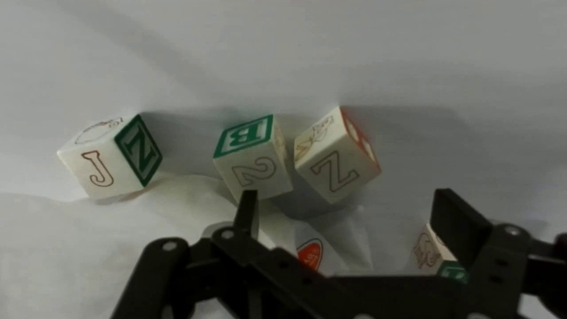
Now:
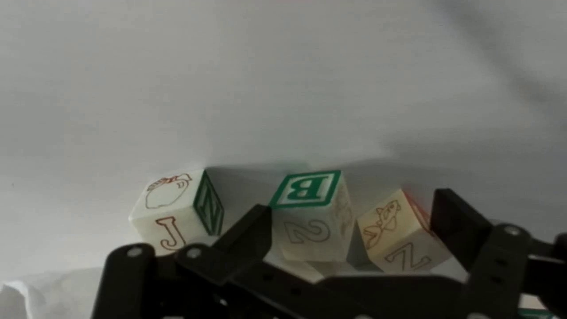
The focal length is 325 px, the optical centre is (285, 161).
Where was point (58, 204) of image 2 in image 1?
[8, 148]
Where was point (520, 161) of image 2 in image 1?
[449, 110]
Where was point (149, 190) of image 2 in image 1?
[84, 131]
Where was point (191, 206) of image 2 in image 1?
[113, 141]
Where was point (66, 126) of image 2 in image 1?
[4, 67]
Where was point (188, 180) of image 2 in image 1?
[120, 121]
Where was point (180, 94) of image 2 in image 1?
[104, 35]
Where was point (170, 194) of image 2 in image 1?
[99, 132]
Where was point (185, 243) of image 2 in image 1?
[113, 179]
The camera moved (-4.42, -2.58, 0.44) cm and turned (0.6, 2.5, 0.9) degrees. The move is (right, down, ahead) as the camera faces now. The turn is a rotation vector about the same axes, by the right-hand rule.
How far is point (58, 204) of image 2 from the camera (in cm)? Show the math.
In image 1: (8, 148)
Lens distortion: small
Without the rotation = (8, 148) rotated by (-0.6, -2.5, -0.9) degrees = (-18, 156)
Shift in x = -18 - 58 = -76 px
Pixels from centre = -18 - 285 = -303 px
Depth = (focal length * move right - pixels from centre * move ahead) / shift = (325 * (-4.42) - (-303) * 0.44) / (-76) = (-1436.5 - (-133.32)) / (-76) = -1303.18 / (-76) = 17.1 cm
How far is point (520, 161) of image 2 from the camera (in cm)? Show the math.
In image 1: (449, 110)
Lens distortion: small
Without the rotation = (449, 110) rotated by (-0.6, -2.5, -0.9) degrees = (431, 112)
Shift in x = 431 - 520 = -89 px
Pixels from centre = 431 - 285 = 146 px
Depth = (focal length * move right - pixels from centre * move ahead) / shift = (325 * (-4.42) - 146 * 0.44) / (-89) = (-1436.5 - 64.24) / (-89) = -1500.74 / (-89) = 16.9 cm
